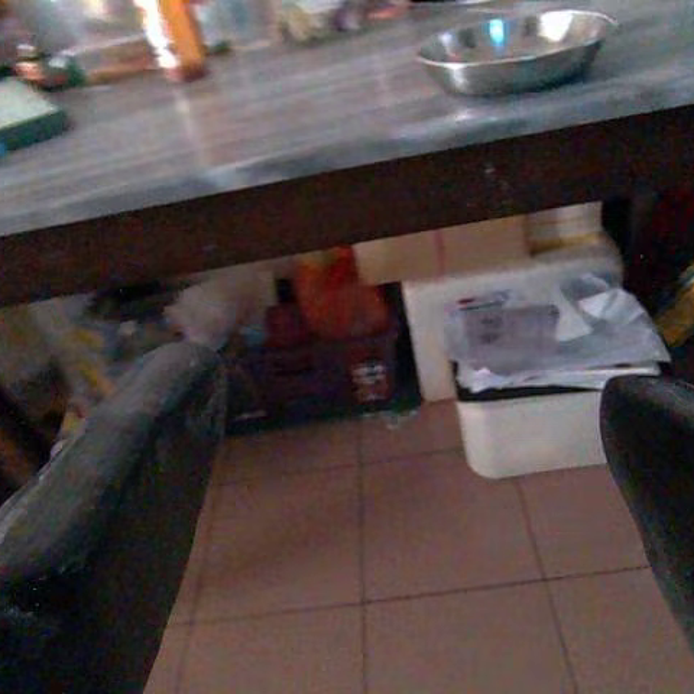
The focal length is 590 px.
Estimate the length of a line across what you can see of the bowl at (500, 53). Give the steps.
Real size ≈ 12.8 cm
Endpoints: (422, 63), (600, 42)
Size in the image = √((600 - 422)² + (63 - 42)²) = 179 px
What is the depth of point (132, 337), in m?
1.049
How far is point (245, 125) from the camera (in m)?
0.498
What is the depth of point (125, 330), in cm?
103.8
